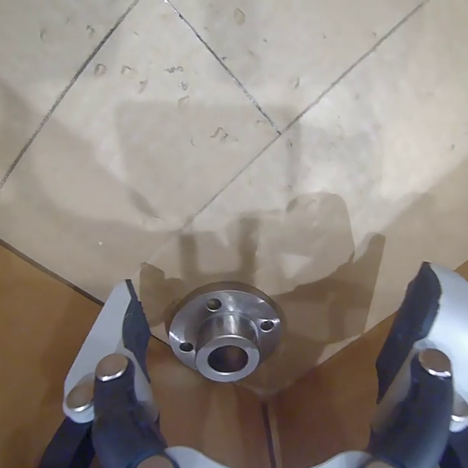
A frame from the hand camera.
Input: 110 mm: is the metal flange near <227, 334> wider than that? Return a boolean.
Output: False
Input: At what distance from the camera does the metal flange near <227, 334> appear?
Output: 6.4 in.
